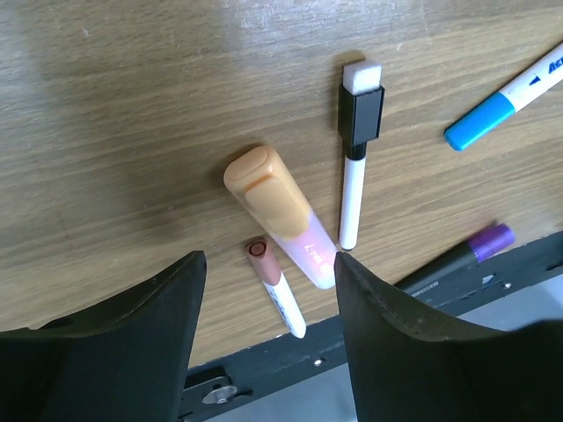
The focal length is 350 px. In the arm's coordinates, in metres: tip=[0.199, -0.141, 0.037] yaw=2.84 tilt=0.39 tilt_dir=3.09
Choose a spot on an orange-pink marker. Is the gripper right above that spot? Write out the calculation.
Orange-pink marker: pixel (266, 265)
Going straight down, the gripper lands at: (251, 220)
Offset right in the picture ~ 0.004 m
Offset up in the picture ~ -0.025 m
Picture right, in the arm's axes = (cos(yaw), sin(yaw)) = (cos(2.84), sin(2.84)) = (-0.955, 0.297)
Picture up, in the arm's axes = (-sin(yaw), cos(yaw)) = (-0.297, -0.955)
Move = offset right * picture right + offset up * picture up = 0.004 * (-0.955, 0.297) + (-0.025) * (-0.297, -0.955) = (0.004, 0.025) m
Target = tip + move = (0.199, -0.141) + (0.004, 0.025) = (0.203, -0.116) m
Distance to move = sqrt(0.004**2 + 0.025**2) = 0.025 m
Lined up (within 0.02 m)? 0.025 >= 0.02, so no
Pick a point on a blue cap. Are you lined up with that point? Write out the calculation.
Blue cap: pixel (495, 109)
Going straight down, the gripper lands at: (251, 220)
Offset right in the picture ~ 0.121 m
Offset up in the picture ~ 0.040 m
Picture right, in the arm's axes = (cos(yaw), sin(yaw)) = (cos(2.84), sin(2.84)) = (-0.955, 0.297)
Picture up, in the arm's axes = (-sin(yaw), cos(yaw)) = (-0.297, -0.955)
Move = offset right * picture right + offset up * picture up = 0.121 * (-0.955, 0.297) + 0.040 * (-0.297, -0.955) = (-0.127, -0.002) m
Target = tip + move = (0.199, -0.141) + (-0.127, -0.002) = (0.072, -0.143) m
Distance to move = sqrt((-0.127)**2 + (-0.002)**2) = 0.127 m
Lined up (within 0.02 m)? 0.127 >= 0.02, so no
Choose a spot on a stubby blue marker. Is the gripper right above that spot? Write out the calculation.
Stubby blue marker: pixel (530, 83)
Going straight down, the gripper lands at: (251, 220)
Offset right in the picture ~ 0.135 m
Offset up in the picture ~ 0.049 m
Picture right, in the arm's axes = (cos(yaw), sin(yaw)) = (cos(2.84), sin(2.84)) = (-0.955, 0.297)
Picture up, in the arm's axes = (-sin(yaw), cos(yaw)) = (-0.297, -0.955)
Move = offset right * picture right + offset up * picture up = 0.135 * (-0.955, 0.297) + 0.049 * (-0.297, -0.955) = (-0.143, -0.007) m
Target = tip + move = (0.199, -0.141) + (-0.143, -0.007) = (0.056, -0.148) m
Distance to move = sqrt((-0.143)**2 + (-0.007)**2) = 0.143 m
Lined up (within 0.02 m)? 0.143 >= 0.02, so no
